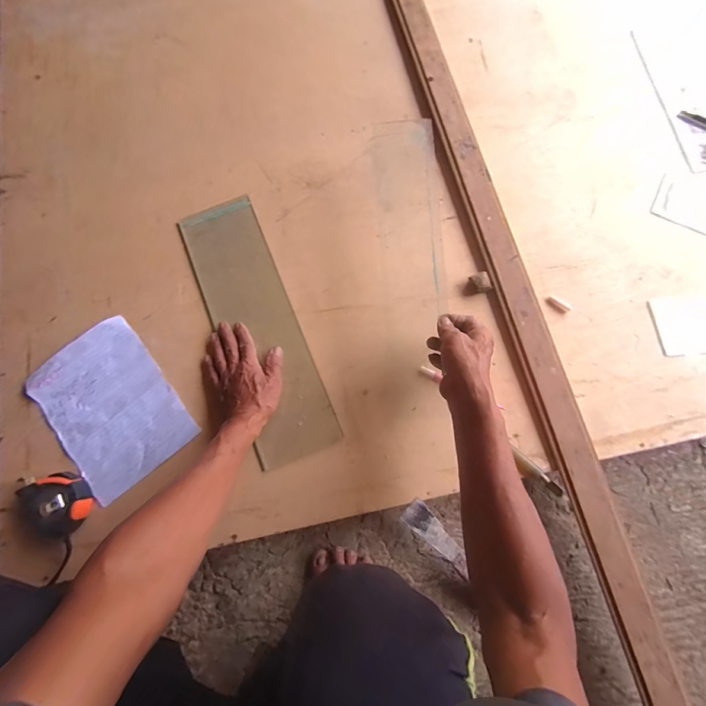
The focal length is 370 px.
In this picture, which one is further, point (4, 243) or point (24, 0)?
point (24, 0)

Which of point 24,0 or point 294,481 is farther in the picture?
point 24,0

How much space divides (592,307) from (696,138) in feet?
1.252

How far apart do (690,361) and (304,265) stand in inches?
24.32

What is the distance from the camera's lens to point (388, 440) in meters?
0.545

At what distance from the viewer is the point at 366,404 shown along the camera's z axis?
561 millimetres

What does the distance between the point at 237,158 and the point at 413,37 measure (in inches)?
16.09

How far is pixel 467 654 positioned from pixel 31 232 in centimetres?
85.3

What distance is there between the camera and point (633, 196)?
2.069 feet

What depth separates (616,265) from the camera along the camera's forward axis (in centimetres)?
60.2

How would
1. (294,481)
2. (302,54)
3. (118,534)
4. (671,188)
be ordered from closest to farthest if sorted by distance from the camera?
(118,534)
(294,481)
(671,188)
(302,54)

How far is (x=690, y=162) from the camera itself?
63.8cm

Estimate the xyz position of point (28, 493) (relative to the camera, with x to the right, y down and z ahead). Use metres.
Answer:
(-0.452, 0.195, 0.513)

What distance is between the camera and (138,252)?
2.091ft

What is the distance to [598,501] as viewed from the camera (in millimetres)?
502

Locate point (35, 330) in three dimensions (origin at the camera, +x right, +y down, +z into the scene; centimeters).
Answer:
(-51.2, -3.6, 59.4)

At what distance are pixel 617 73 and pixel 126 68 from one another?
3.067ft

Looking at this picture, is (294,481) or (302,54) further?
(302,54)

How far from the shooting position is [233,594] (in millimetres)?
546

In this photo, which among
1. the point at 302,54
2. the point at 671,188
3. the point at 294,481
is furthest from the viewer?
the point at 302,54

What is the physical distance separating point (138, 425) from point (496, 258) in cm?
61.7

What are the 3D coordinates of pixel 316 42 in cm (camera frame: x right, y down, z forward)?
(-7.1, -60.2, 71.4)

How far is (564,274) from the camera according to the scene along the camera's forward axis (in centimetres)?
60.0
